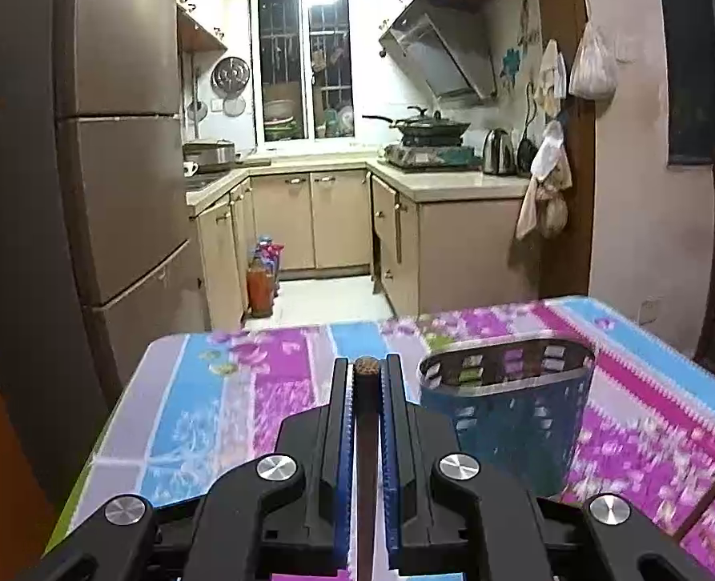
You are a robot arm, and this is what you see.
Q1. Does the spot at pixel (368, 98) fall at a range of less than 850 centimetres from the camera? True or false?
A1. true

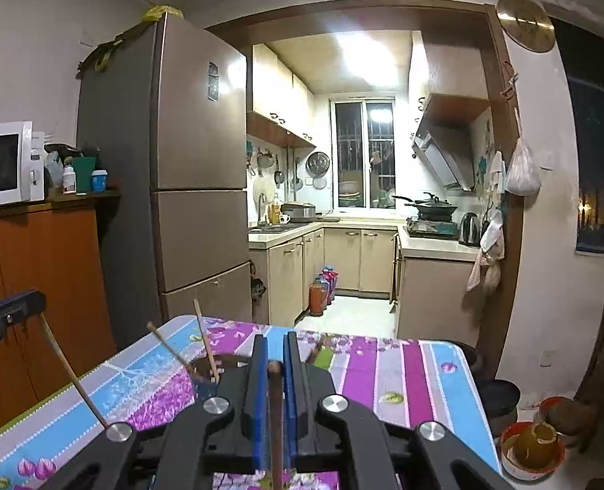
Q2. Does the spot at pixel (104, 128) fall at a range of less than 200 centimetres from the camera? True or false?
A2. true

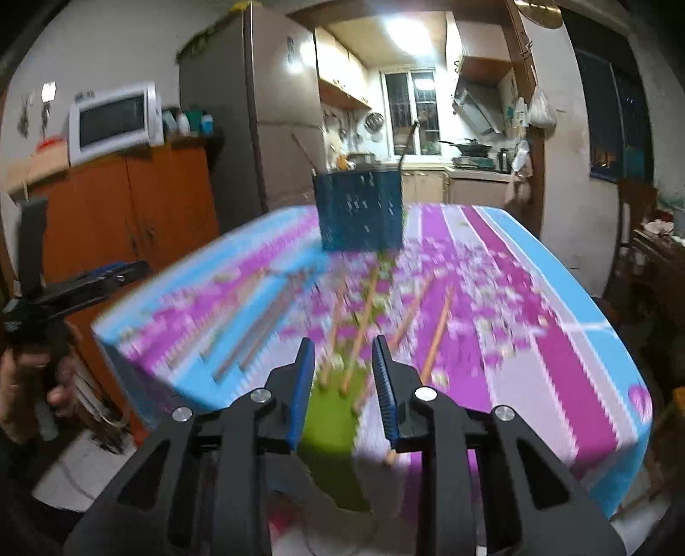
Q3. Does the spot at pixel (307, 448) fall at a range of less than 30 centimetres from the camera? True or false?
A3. true

